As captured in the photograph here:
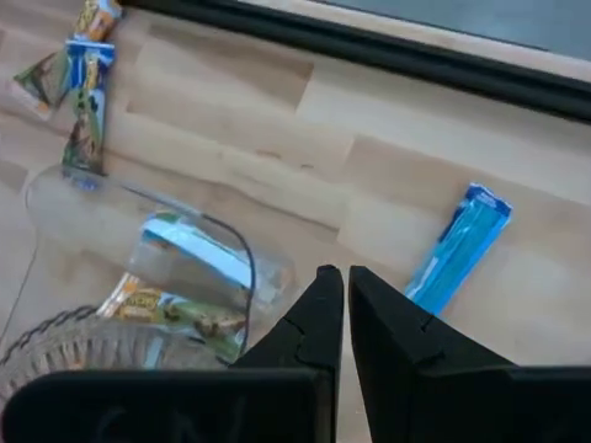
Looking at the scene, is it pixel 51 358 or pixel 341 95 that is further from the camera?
pixel 51 358

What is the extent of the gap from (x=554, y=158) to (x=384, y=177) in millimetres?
115

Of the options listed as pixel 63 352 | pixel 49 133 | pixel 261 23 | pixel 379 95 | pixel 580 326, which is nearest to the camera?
pixel 580 326

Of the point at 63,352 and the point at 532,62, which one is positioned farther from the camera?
the point at 63,352

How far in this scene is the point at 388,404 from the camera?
0.238ft

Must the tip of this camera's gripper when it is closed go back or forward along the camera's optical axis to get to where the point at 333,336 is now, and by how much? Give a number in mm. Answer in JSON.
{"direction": "back", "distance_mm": 41}

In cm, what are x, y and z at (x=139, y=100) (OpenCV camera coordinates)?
(-14.3, -11.2, 37.4)

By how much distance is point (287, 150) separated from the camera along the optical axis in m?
0.32

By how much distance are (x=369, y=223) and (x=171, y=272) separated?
17.2cm

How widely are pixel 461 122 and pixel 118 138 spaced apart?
0.979 feet

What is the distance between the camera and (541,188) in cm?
26.3

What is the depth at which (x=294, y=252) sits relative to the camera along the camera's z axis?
1.032ft

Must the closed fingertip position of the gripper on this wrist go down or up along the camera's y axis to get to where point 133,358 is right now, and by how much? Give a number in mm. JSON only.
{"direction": "down", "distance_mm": 98}

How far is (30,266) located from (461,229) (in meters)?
0.39

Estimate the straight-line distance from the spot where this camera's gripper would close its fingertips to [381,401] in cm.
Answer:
3.6

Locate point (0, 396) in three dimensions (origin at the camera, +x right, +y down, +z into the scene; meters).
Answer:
(-0.274, 0.163, 0.383)

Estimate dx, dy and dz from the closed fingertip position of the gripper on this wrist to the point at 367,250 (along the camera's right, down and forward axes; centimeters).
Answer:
(3.8, 0.4, 18.8)

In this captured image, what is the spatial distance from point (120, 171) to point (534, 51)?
1.152ft

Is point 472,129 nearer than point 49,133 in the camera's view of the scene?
Yes

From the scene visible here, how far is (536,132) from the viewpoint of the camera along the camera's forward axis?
0.27m

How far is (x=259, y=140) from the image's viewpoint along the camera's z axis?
1.092ft

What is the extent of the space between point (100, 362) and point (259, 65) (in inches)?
11.39

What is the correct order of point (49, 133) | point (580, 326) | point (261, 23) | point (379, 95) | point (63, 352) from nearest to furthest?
point (580, 326)
point (379, 95)
point (261, 23)
point (63, 352)
point (49, 133)

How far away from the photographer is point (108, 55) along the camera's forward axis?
15.03 inches

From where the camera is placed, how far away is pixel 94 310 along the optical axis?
36.3 centimetres

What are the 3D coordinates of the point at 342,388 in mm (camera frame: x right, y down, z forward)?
(35, 122, 293)

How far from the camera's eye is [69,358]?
36.3 centimetres
